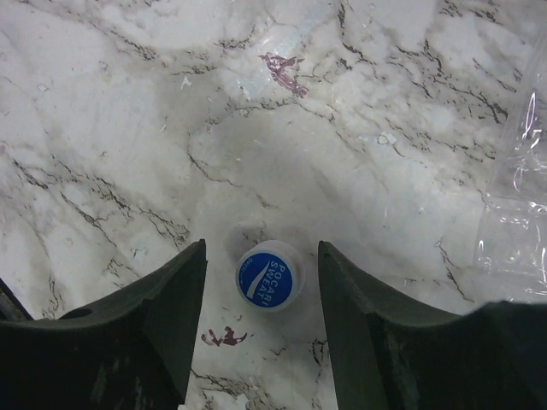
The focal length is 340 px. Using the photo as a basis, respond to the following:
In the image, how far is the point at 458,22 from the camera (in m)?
0.134

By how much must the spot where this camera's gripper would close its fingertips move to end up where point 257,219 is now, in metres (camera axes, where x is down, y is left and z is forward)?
(-0.013, 0.003, 0.014)

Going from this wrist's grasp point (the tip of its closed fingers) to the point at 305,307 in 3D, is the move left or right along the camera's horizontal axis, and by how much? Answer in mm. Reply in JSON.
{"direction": "right", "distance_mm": 20}

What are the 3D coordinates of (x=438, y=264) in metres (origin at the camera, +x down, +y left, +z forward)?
(0.024, -0.069, 0.142)

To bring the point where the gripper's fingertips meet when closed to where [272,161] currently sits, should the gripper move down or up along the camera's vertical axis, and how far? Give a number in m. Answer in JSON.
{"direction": "up", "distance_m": 0.041}

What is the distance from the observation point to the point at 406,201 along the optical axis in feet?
0.473

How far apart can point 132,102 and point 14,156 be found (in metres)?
0.091

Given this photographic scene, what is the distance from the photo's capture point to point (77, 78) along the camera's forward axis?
0.186 meters

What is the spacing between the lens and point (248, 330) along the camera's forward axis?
0.168m

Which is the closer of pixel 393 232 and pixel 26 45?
pixel 393 232

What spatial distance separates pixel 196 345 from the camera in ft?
0.579

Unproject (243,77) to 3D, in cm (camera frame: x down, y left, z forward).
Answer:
(-6.2, 1.6, 16.0)

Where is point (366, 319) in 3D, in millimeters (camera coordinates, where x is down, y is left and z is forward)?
(24, -19, 71)

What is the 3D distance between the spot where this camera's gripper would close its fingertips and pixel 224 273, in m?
0.032

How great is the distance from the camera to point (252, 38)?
158mm

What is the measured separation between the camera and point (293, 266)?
0.147 metres

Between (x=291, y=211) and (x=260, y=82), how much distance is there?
0.063 m

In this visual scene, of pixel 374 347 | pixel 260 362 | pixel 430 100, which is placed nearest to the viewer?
pixel 374 347

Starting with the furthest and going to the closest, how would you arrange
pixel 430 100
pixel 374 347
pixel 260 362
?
pixel 260 362 → pixel 430 100 → pixel 374 347

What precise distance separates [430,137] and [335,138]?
0.130 ft

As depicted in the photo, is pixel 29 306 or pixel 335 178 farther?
pixel 29 306

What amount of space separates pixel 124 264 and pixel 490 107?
0.192 meters

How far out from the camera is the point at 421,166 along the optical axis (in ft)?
0.465

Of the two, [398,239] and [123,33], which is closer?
[398,239]

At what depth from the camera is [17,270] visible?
20.7 centimetres
